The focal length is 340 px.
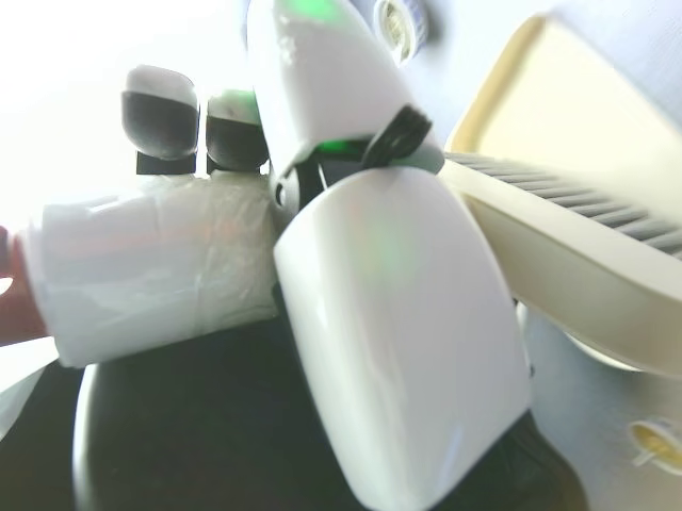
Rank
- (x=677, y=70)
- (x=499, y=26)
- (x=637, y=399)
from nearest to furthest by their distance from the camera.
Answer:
(x=677, y=70)
(x=499, y=26)
(x=637, y=399)

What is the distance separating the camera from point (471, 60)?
191 mm

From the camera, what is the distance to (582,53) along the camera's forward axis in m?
0.139

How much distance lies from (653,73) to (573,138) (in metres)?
0.044

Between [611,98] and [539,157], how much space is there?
5.1cm

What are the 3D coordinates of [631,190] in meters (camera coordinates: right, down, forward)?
(0.135, -0.040, 0.152)

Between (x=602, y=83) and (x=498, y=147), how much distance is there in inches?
2.92

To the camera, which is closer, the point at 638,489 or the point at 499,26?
the point at 499,26

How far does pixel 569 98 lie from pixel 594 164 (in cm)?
3.5

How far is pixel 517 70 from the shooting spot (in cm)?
16.9

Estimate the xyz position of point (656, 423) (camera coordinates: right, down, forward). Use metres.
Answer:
(0.220, 0.104, 0.223)

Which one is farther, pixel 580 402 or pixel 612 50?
pixel 580 402

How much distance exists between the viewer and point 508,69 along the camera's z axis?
0.170 meters

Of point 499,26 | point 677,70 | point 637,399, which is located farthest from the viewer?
point 637,399

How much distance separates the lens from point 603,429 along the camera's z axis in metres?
0.299

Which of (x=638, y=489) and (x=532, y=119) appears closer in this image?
(x=532, y=119)

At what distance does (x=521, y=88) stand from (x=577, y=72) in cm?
3.1

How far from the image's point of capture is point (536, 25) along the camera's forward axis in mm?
148

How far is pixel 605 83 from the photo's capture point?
0.137 metres

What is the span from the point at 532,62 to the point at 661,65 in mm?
56

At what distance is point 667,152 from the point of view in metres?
0.131

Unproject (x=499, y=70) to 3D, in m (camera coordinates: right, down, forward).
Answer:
(0.081, -0.106, 0.171)

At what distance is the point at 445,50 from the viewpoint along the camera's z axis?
20.3cm
